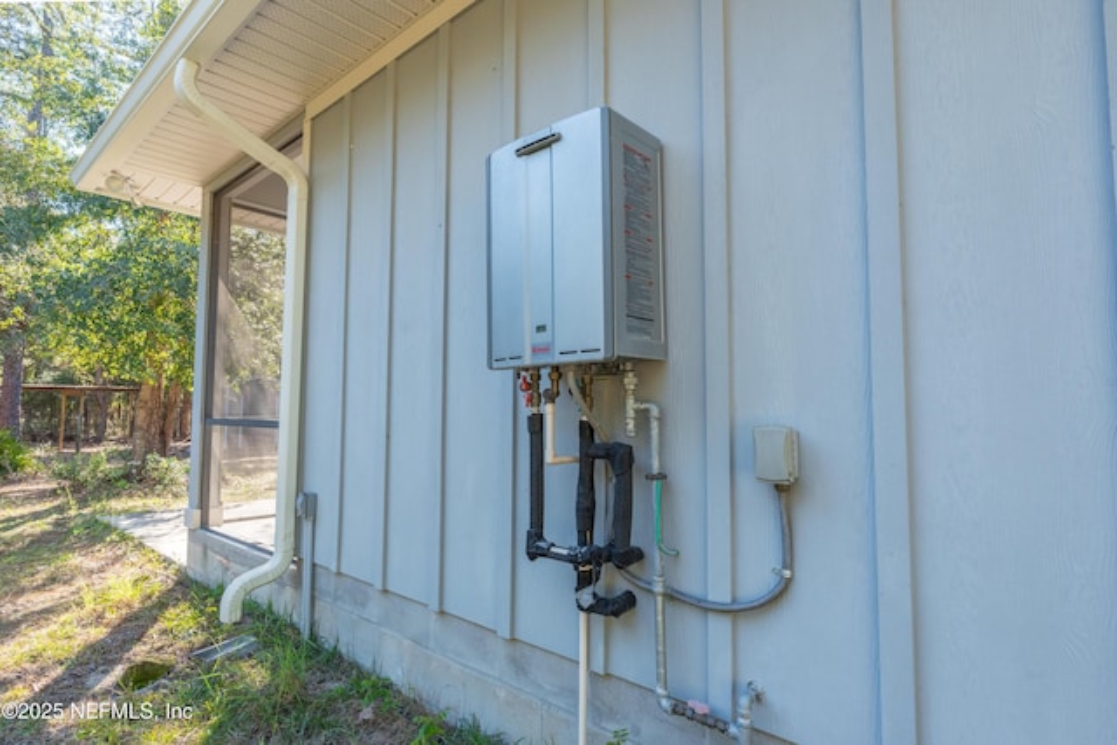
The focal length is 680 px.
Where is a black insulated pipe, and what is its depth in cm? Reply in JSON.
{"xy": [585, 503], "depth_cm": 182.3}
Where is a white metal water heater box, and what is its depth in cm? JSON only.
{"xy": [576, 245], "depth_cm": 170.1}
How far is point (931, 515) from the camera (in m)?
1.414
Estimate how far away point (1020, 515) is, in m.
1.326
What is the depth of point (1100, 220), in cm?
127.3
